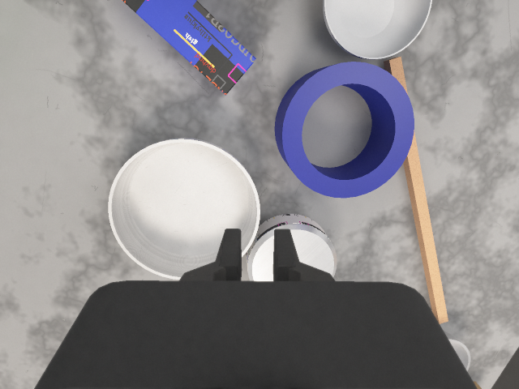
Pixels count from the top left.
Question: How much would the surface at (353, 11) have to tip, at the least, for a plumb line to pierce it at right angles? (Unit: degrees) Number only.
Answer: 0

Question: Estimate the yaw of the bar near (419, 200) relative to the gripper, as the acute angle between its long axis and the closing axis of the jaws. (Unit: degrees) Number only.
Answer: 72

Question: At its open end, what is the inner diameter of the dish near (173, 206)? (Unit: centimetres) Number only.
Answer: 12.2

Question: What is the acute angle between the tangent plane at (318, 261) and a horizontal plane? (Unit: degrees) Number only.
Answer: 0

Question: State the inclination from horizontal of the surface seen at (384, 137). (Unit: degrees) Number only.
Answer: 90

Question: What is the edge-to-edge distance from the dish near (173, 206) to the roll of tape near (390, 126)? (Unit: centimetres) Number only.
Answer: 3.3

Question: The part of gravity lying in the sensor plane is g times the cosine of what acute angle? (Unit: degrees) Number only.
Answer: 73

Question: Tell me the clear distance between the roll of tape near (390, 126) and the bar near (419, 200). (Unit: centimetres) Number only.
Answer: 0.5

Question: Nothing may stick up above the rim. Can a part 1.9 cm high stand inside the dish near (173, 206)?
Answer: yes

